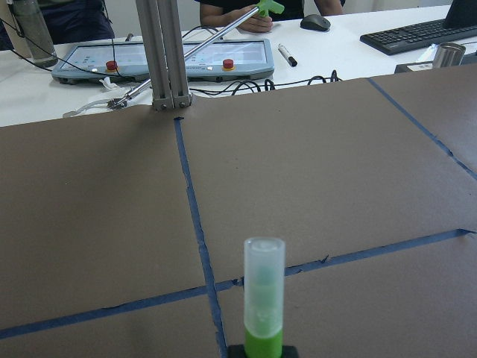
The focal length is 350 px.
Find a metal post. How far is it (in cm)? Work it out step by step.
Position in the image: (161, 52)
Edges: (146, 55), (183, 50)
Size in the image = √((183 - 146)² + (55 - 50)²) = 37 px
Actual size ≈ 6.0 cm
Depth = focal length · actual size / size in the image = 350 · 6.0 / 37 = 56.8 cm
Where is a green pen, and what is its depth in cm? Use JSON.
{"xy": [264, 299], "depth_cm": 15.6}
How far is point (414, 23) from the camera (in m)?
1.247
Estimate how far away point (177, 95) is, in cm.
61.4
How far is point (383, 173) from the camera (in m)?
0.497
